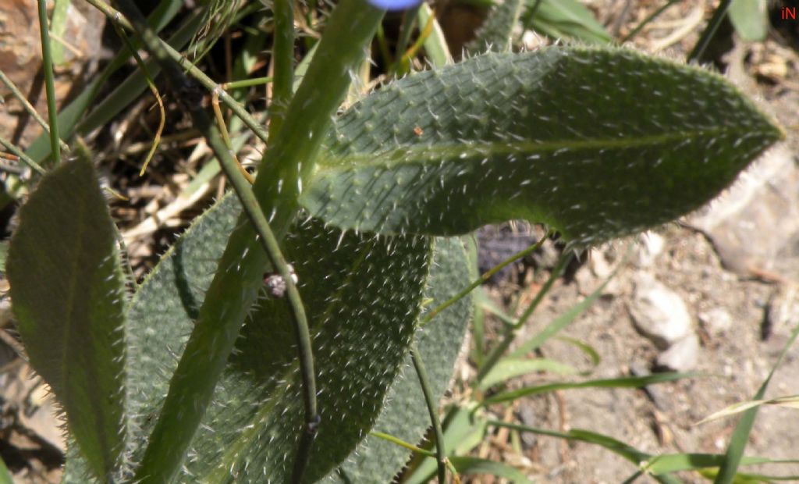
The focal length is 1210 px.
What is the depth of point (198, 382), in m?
0.164
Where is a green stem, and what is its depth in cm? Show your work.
Location: (523, 318)
Edges: (476, 382), (570, 253)
Apparent span = √((570 - 476)² + (382 - 253)²) = 160 px
Actual span ≈ 3.3 cm
Depth = focal length · actual span / apparent span = 1210 · 3.3 / 160 = 25.0 cm
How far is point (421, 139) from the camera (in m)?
0.163
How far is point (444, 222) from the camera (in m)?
0.161
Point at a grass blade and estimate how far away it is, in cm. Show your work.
Location: (590, 384)
Edges: (483, 401), (695, 375)
Apparent span = √((695 - 483)² + (401 - 375)²) = 214 px
Actual span ≈ 4.2 cm
Depth = focal length · actual span / apparent span = 1210 · 4.2 / 214 = 23.7 cm
